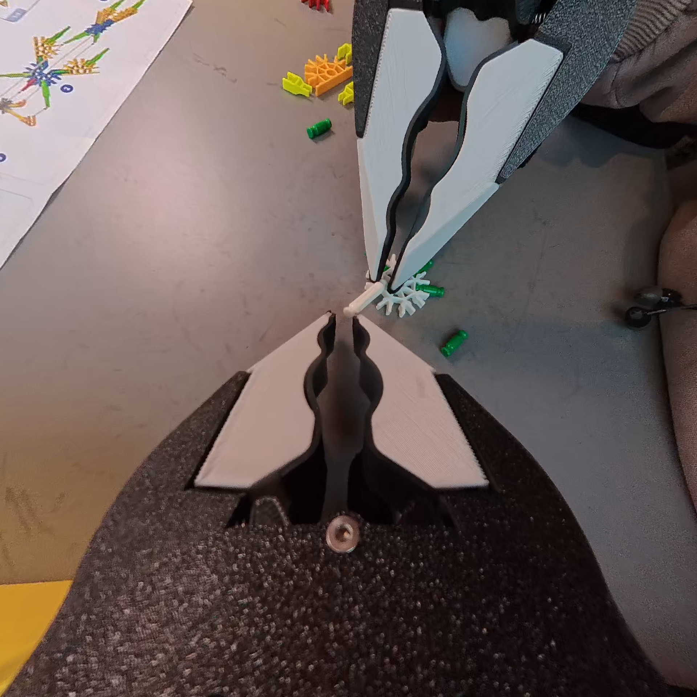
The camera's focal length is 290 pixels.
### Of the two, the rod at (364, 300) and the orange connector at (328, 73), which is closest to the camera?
the rod

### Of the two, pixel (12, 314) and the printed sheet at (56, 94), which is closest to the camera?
pixel (12, 314)

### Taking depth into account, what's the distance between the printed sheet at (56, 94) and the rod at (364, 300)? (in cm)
about 22.8 cm

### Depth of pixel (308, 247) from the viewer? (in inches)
about 6.9 in

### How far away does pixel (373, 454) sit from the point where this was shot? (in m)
about 0.072 m

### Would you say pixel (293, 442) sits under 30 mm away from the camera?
no

